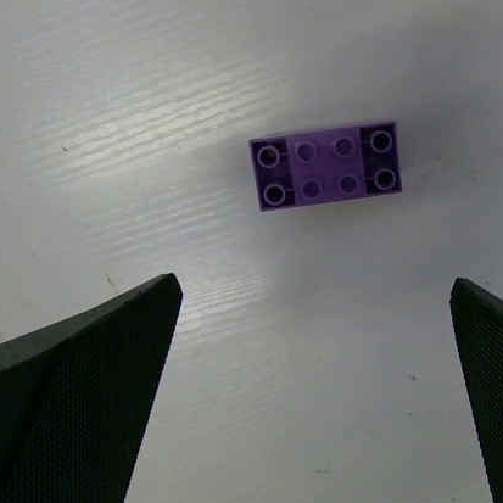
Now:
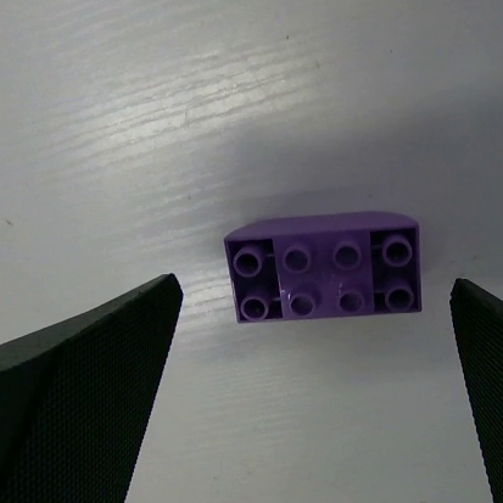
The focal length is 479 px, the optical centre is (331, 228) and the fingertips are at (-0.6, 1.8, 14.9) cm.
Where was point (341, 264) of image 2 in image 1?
[340, 153]
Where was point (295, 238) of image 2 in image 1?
[303, 136]
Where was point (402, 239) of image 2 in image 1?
[384, 132]
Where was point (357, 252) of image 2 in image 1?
[351, 143]
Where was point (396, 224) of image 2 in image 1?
[378, 122]
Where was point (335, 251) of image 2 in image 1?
[334, 143]
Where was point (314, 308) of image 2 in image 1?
[321, 191]
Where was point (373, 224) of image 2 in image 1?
[361, 123]
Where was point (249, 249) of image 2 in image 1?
[269, 146]
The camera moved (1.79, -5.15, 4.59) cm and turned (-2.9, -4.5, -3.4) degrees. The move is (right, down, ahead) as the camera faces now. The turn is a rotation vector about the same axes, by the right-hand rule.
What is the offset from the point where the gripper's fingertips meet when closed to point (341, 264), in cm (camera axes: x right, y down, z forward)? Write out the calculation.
In image 1: (340, 153)
Lens distortion: small
With the camera's turn undone = (340, 153) rotated by (2.9, 4.5, 3.4) degrees = (383, 129)
Shift in y = 129 − 264 = -135 px
Pixels from centre = 129 − 228 = -99 px
Depth = (focal length × move down − pixels from centre × move ahead) / shift = (479 × (-5.15) − (-99) × 4.59) / (-135) = (-2466.85 − (-454.41)) / (-135) = -2012.44 / (-135) = 14.9 cm
Right of the camera = (x − centre x) × depth / focal length = (341 − 331) × 14.9 / 479 = 0.3 cm
Down from the camera = (y − centre y) × depth / focal length = (264 − 228) × 14.9 / 479 = 1.1 cm
Offset = (right, down, depth) − fingertips = (0.3, 1.1, 14.9) − (-0.6, 1.8, 14.9) = (0.9, -0.7, 0.0) cm
If I closed now, would that point be between the fingertips? maybe
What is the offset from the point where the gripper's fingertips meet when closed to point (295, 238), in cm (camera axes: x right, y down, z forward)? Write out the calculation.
In image 1: (303, 136)
Lens distortion: small
With the camera's turn undone = (303, 136) rotated by (2.9, 4.5, 3.4) degrees = (347, 110)
Shift in y = 110 − 238 = -128 px
Pixels from centre = 110 − 228 = -118 px
Depth = (focal length × move down − pixels from centre × move ahead) / shift = (479 × (-5.15) − (-118) × 4.59) / (-128) = (-2466.85 − (-541.62)) / (-128) = -1925.23 / (-128) = 15.0 cm
Right of the camera = (x − centre x) × depth / focal length = (295 − 331) × 15.0 / 479 = -1.1 cm
Down from the camera = (y − centre y) × depth / focal length = (238 − 228) × 15.0 / 479 = 0.3 cm
Offset = (right, down, depth) − fingertips = (-1.1, 0.3, 15.0) − (-0.6, 1.8, 14.9) = (-0.5, -1.5, 0.1) cm
If I closed now, would that point be between the fingertips? maybe
